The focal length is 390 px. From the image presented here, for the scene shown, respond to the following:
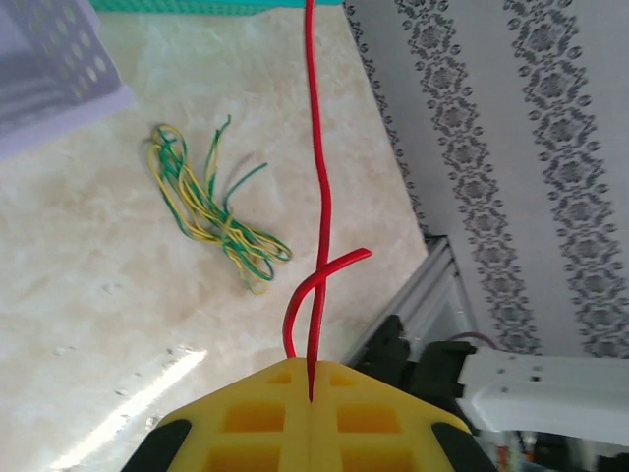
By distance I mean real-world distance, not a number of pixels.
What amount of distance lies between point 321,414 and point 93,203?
0.279 meters

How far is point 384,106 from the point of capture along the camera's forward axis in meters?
0.642

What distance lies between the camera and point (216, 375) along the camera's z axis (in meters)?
0.345

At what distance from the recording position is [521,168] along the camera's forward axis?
559 mm

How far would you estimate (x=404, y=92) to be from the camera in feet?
2.010

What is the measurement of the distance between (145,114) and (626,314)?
0.684 meters

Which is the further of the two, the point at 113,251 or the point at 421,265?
the point at 421,265

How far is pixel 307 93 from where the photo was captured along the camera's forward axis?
0.463 metres

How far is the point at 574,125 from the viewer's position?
1.629ft

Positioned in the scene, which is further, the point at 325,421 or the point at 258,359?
the point at 258,359

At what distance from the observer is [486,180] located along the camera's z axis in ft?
1.960

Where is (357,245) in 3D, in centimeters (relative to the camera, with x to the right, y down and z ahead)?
(6.4, 0.8, 50.4)

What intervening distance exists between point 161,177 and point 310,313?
213 millimetres

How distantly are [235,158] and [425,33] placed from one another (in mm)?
369

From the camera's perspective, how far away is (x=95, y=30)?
22.0 cm

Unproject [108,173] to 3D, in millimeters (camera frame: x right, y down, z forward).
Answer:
(-153, -51, 296)

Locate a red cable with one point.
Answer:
(326, 197)

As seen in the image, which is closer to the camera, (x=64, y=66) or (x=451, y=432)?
(x=451, y=432)
